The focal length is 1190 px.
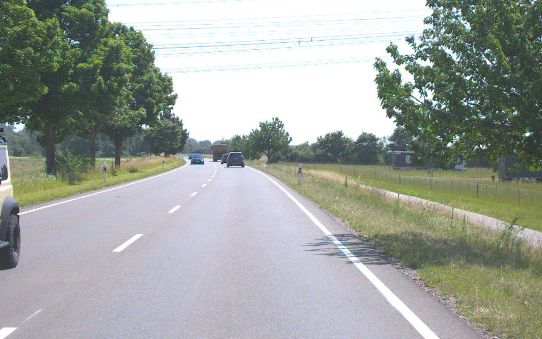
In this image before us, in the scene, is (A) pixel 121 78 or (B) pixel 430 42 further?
(A) pixel 121 78

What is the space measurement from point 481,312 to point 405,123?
34.6ft

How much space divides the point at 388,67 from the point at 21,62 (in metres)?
22.5

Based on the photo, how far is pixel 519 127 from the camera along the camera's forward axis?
2028 centimetres

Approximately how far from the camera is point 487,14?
65.9ft

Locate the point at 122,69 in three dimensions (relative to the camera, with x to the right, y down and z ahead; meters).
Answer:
(-7.17, -4.77, 57.17)

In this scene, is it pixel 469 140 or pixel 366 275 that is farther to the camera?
pixel 469 140

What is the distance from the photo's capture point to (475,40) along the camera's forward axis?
64.6 feet

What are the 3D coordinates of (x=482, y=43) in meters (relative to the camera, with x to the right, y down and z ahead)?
(3.49, -2.06, 19.72)

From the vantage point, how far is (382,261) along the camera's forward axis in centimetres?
1664

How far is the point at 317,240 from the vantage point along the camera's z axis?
66.5 feet

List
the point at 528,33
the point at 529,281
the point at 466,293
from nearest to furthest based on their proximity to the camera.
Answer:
1. the point at 466,293
2. the point at 529,281
3. the point at 528,33

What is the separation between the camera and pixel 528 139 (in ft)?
70.5

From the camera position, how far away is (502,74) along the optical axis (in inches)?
714

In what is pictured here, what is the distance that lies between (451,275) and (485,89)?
20.5 ft

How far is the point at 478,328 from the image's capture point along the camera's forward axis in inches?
419

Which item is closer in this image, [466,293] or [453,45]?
[466,293]

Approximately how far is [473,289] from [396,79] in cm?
888

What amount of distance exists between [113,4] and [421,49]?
3934 centimetres

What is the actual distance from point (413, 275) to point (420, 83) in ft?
27.0

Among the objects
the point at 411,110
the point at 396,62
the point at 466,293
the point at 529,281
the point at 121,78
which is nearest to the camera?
the point at 466,293

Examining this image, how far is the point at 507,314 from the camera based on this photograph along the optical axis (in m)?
11.1

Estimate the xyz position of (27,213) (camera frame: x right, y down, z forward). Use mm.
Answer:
(-3334, 597, 16307)
